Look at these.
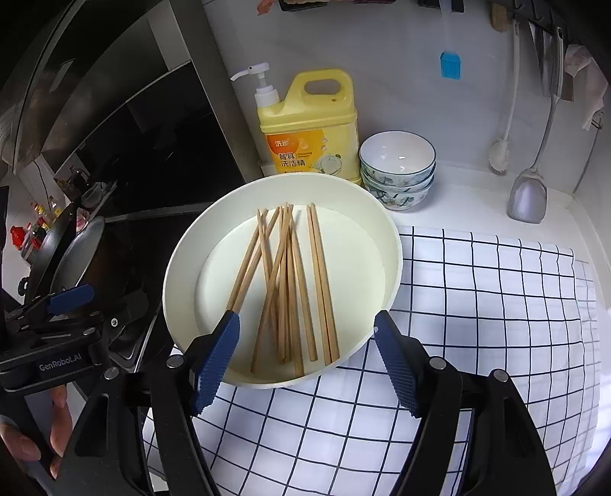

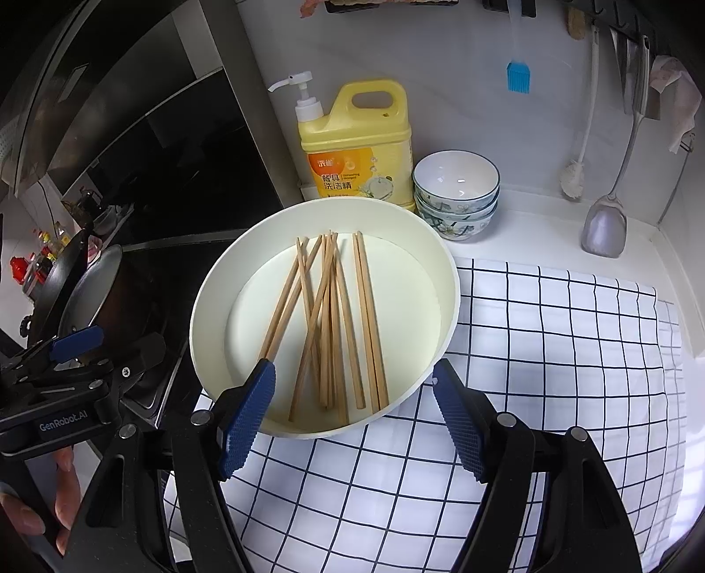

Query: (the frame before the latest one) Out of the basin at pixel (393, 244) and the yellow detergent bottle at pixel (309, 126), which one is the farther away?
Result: the yellow detergent bottle
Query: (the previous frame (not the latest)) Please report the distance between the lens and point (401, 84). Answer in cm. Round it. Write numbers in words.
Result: twenty-six centimetres
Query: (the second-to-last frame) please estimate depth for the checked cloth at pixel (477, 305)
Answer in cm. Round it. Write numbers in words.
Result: twenty-five centimetres
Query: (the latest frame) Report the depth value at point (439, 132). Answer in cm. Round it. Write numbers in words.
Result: thirty-two centimetres
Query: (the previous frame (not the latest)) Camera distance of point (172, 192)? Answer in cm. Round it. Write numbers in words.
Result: forty-six centimetres
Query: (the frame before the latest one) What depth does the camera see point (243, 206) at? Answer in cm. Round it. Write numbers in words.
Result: thirty-six centimetres
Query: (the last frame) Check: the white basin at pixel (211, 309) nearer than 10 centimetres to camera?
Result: no
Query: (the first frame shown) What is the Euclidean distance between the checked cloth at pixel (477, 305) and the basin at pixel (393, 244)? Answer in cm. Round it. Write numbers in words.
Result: fifteen centimetres
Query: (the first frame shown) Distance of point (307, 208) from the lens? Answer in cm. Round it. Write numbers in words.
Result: thirty-six centimetres
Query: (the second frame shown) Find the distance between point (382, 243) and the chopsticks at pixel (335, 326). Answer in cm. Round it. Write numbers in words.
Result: thirteen centimetres
